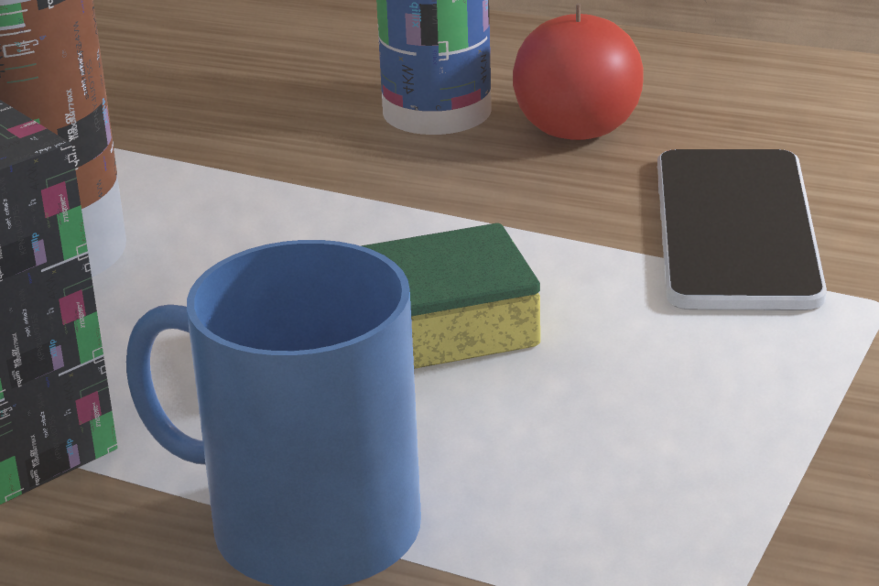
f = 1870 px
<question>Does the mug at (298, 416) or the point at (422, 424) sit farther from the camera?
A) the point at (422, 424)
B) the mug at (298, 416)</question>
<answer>A</answer>
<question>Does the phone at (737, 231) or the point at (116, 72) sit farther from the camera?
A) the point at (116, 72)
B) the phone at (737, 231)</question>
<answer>A</answer>
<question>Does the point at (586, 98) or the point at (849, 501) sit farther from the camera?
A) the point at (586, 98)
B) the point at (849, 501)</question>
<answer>A</answer>
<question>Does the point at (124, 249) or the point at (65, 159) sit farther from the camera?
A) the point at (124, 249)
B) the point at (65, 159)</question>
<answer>A</answer>
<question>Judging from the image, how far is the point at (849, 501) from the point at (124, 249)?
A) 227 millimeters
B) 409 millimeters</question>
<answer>B</answer>
